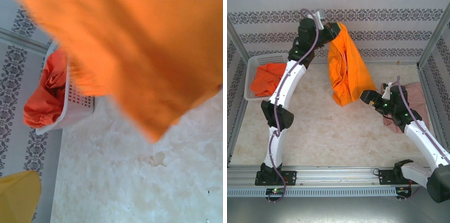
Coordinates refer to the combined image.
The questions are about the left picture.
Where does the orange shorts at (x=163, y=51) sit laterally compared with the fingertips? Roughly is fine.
From here, 1 in right.
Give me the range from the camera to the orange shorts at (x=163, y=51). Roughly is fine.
I'd estimate 6 in.
